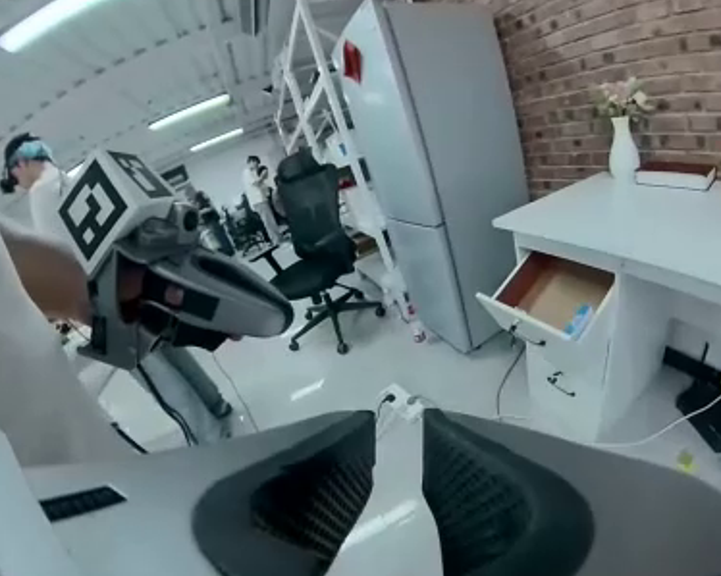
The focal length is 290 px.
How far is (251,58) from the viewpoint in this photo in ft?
11.382

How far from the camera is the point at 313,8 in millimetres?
1168

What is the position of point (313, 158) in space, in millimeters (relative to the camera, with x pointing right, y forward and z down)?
(-333, 1865, -871)

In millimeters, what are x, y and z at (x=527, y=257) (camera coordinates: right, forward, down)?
(509, 804, -89)

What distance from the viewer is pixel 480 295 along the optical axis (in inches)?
31.37

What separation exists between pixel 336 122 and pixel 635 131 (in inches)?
53.27

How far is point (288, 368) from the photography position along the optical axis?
1907 mm

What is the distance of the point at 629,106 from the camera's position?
0.594 m

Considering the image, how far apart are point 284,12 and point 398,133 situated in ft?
8.321

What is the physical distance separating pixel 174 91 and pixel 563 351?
5.316 m

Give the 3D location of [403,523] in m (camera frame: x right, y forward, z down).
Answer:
(0.132, 0.872, 0.824)

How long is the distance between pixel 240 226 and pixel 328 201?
3415 millimetres

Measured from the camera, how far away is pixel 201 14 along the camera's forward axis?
6.781 feet

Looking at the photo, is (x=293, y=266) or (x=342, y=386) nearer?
(x=342, y=386)

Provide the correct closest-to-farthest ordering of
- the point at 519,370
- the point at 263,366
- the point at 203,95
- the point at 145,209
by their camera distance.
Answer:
the point at 145,209 → the point at 519,370 → the point at 263,366 → the point at 203,95

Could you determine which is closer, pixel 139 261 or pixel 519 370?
pixel 139 261

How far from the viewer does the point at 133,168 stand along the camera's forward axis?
0.192 meters

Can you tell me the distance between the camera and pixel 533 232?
2.158 feet

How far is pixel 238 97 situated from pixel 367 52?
4.560 m

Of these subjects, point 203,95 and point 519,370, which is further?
point 203,95

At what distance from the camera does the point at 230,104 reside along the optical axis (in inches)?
171.79

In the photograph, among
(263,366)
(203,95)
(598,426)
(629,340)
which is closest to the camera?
(629,340)

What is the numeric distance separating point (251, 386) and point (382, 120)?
175.4 cm
